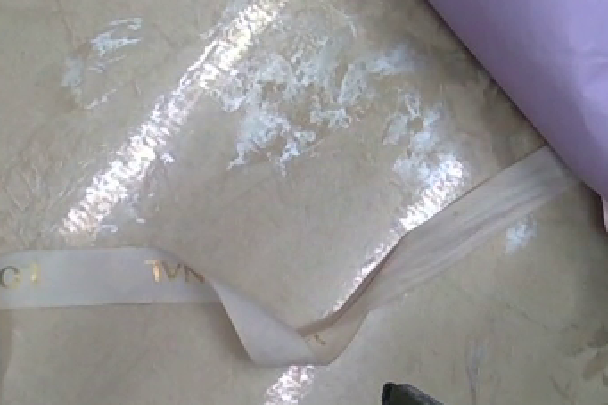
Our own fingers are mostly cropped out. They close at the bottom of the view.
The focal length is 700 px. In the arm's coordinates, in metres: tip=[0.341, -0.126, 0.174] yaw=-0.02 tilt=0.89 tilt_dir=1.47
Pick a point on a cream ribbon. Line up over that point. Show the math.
Cream ribbon: at (91, 275)
Going straight down, the gripper lands at: (152, 350)
Offset right in the picture ≈ -0.027 m
Offset up in the picture ≈ 0.032 m
Picture right, in the arm's axes = (cos(yaw), sin(yaw)) = (cos(-0.02), sin(-0.02)) = (1.000, -0.020)
Picture up, in the arm's axes = (-sin(yaw), cos(yaw)) = (0.020, 1.000)
Move = offset right × picture right + offset up × picture up = -0.027 × (1.000, -0.020) + 0.032 × (0.020, 1.000) = (-0.026, 0.033) m
Target = tip + move = (0.341, -0.126) + (-0.026, 0.033) = (0.315, -0.093) m
Length of the move = √((-0.026)² + 0.033²) = 0.042 m
Already lined up (within 0.02 m)? 0.042 ≥ 0.02, so no
